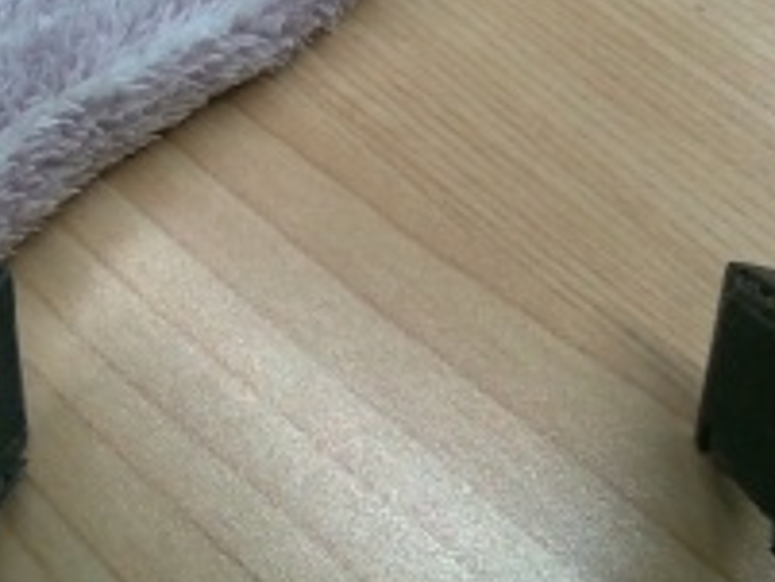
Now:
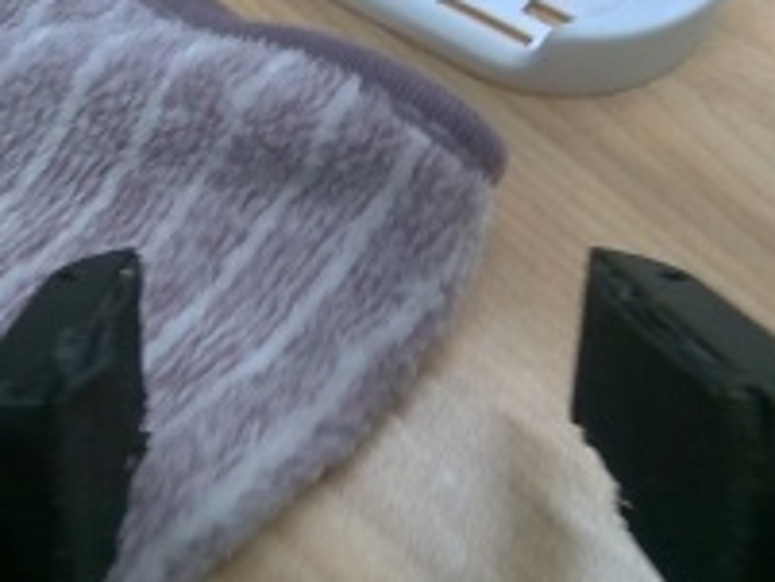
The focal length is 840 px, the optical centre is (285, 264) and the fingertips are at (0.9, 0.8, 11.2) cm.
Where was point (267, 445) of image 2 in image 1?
[182, 24]
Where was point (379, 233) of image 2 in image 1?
out of view
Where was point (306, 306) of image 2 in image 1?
out of view
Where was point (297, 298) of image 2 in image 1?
out of view
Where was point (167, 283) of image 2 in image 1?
out of view
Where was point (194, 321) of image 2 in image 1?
out of view
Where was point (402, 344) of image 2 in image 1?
out of view
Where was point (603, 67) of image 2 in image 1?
out of view
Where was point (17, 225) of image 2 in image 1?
out of view
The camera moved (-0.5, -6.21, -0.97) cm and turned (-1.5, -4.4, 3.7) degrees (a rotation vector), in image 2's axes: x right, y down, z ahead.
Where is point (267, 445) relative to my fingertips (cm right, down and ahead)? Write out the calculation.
Match in image 1: (182, 24)
Lens distortion: small
Corrected for the turn = (182, 24) rotated by (1.5, 4.4, -3.7) degrees = (230, 7)
Shift in y = 7 - 445 = -438 px
Pixels from centre = 7 - 264 = -257 px
Depth = (focal length * move down - pixels from centre * move ahead) / shift = (840 * (-6.21) - (-257) * (-0.97)) / (-438) = (-5216.4 - 249.29) / (-438) = -5465.69 / (-438) = 12.5 cm
Right of the camera = (x - centre x) * depth / focal length = (267 - 285) * 12.5 / 840 = -0.3 cm
Down from the camera = (y - centre y) * depth / focal length = (445 - 264) * 12.5 / 840 = 2.7 cm
From the fingertips = (right, down, depth) - fingertips = (-0.3, 2.7, 12.5) - (0.9, 0.8, 11.2) = (-1.2, 1.9, 1.3) cm
Between the fingers? no
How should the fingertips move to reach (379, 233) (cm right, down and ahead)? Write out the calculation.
Match in image 1: out of view, so can't triangulate
Estimated depth: about 13.4 cm
Right of the camera = (x - centre x) * depth / focal length = (379 - 285) * 13.4 / 840 = 1.5 cm
Down from the camera = (y - centre y) * depth / focal length = (233 - 264) * 13.4 / 840 = -0.5 cm
From the fingertips = (right, down, depth) - fingertips = (1.5, -0.5, 13.4) - (0.9, 0.8, 11.2) = (0.6, -1.3, 2.2) cm
Between the fingers? no
